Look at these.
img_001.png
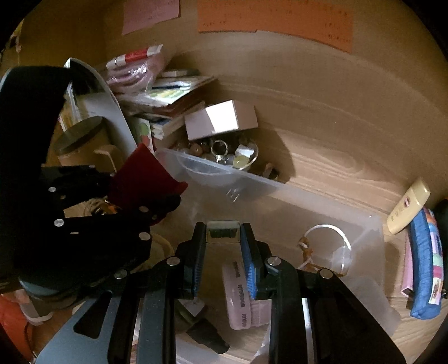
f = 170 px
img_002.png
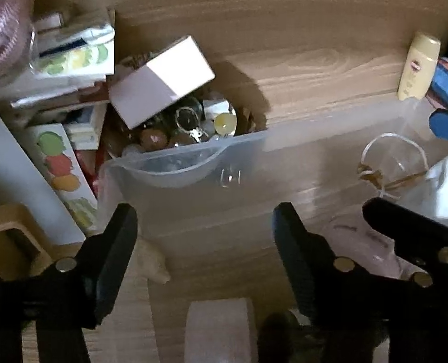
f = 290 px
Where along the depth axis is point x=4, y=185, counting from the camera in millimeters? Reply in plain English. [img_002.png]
Point x=4, y=185 sits 144 mm from the camera.
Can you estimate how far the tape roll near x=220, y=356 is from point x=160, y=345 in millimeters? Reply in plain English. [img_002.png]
The tape roll near x=220, y=356 lies at a distance from point x=160, y=345 of about 80 mm.
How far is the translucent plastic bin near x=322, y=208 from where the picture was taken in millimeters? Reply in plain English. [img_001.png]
From the lens, the translucent plastic bin near x=322, y=208 is about 141 mm away.
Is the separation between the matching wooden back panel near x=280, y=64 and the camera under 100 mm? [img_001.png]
nope
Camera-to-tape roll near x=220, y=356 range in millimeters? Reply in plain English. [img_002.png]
The range from the camera to the tape roll near x=220, y=356 is 105 mm.
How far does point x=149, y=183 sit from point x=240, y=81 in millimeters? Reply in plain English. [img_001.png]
A string stretched from point x=240, y=81 to point x=149, y=183 would measure 180 mm.
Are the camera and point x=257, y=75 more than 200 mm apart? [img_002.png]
yep
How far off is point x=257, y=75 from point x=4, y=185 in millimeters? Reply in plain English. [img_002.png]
Point x=257, y=75 lies at a distance from point x=4, y=185 of about 250 mm.
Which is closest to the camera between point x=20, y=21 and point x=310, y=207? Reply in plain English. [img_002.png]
Between point x=20, y=21 and point x=310, y=207, the one that comes first in depth is point x=20, y=21.
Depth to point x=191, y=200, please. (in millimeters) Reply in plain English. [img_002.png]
Seen from the camera, point x=191, y=200 lies at a depth of 233 mm.
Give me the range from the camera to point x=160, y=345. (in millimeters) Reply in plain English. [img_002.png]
Seen from the camera, point x=160, y=345 lies at a depth of 165 mm.
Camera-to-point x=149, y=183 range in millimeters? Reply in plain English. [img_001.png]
Point x=149, y=183 lies at roughly 148 mm from the camera.
